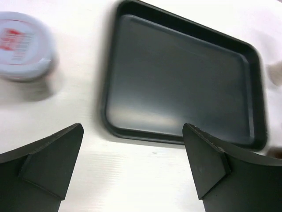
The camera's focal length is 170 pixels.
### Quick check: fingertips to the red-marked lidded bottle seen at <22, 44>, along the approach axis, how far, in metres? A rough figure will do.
0.06

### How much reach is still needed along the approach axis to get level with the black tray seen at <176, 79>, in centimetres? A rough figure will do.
16

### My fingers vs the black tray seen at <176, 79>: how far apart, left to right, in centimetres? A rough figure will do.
8 right

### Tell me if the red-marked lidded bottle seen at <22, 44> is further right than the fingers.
no

